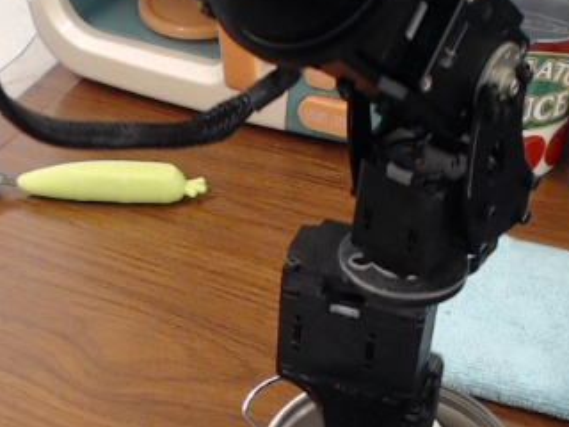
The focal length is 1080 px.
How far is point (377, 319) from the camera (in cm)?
33.2
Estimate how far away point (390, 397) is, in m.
0.35
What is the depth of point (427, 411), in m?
0.39
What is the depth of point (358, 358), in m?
0.34
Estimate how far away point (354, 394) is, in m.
0.35
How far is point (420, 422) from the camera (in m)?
0.40
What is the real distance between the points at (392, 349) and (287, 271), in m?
0.04
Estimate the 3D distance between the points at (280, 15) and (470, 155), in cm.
8.9
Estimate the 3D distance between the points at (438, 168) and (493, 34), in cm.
4.6
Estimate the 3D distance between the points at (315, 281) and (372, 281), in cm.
2.0
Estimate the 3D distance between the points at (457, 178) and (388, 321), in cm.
5.1
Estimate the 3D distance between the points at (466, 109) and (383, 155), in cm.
3.8
